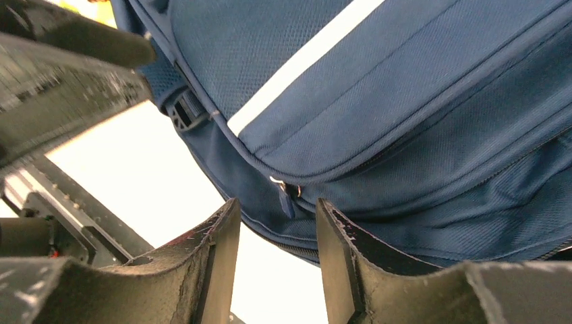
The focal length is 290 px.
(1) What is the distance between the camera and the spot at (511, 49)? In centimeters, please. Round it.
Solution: 10 centimeters
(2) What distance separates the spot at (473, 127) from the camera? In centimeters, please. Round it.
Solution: 12 centimeters
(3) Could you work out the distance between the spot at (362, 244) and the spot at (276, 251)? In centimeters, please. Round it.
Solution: 16 centimeters
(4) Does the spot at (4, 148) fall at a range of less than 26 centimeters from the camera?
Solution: yes
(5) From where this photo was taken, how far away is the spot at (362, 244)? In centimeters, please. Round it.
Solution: 9 centimeters
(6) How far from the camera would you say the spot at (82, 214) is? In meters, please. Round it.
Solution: 0.38 meters
